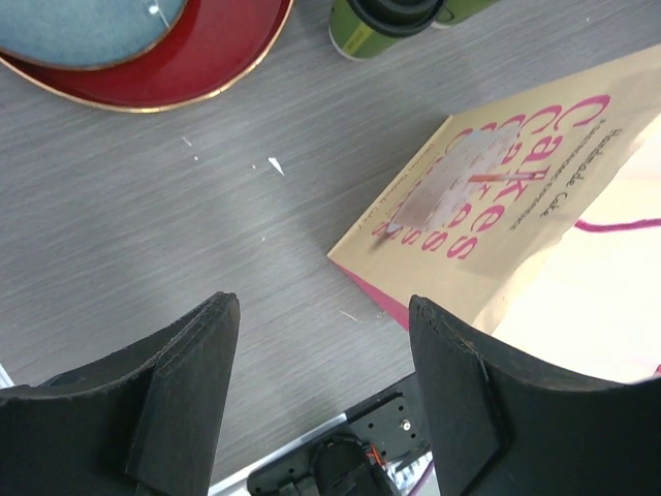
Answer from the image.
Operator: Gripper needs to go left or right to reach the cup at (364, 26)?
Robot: right
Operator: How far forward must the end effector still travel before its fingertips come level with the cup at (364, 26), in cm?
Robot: around 26.5 cm
